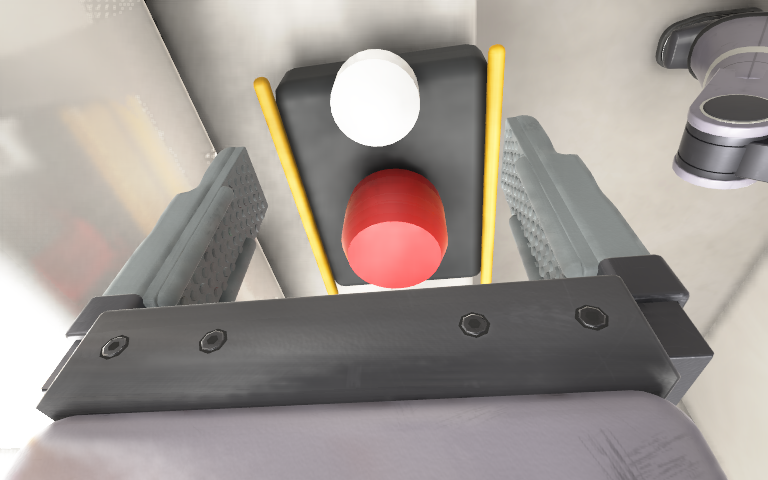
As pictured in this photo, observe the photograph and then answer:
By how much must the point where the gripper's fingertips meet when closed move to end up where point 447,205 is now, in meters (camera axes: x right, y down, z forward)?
(0.038, 0.010, 0.066)

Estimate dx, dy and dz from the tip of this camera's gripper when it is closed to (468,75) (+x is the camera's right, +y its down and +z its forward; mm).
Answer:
(40, -43, 20)

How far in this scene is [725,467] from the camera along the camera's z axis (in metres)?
1.480

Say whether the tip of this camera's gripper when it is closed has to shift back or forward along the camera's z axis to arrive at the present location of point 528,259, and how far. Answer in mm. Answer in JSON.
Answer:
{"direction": "back", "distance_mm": 35}

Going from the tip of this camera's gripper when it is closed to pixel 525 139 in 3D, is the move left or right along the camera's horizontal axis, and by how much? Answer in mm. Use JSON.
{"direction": "right", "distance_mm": 47}

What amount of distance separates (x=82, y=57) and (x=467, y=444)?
17.5 centimetres

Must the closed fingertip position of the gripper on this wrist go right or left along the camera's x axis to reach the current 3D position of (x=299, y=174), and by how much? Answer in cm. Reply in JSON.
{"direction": "left", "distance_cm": 4.2}

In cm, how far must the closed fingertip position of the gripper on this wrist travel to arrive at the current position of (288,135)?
6.6

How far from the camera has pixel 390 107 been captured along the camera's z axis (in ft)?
0.488

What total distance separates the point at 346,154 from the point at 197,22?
0.309 ft

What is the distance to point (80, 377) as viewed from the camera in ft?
0.208

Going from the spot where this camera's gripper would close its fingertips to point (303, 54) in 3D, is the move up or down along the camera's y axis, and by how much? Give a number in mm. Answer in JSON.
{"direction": "up", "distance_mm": 64}

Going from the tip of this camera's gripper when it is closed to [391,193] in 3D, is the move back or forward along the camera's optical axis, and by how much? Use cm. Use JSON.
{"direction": "forward", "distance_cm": 2.8}

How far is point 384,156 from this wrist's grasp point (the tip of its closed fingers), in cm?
4.9

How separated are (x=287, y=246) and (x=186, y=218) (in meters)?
0.174

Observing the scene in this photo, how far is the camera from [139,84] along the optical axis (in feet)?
0.550

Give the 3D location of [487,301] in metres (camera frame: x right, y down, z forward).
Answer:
(0.017, 0.010, 0.065)

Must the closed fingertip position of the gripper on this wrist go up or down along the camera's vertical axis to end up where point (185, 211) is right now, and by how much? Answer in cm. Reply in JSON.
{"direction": "down", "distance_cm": 2.0}

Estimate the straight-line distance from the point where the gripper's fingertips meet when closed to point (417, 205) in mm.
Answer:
33

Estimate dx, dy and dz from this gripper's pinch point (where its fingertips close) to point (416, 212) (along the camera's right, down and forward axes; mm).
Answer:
(17, 17, 23)
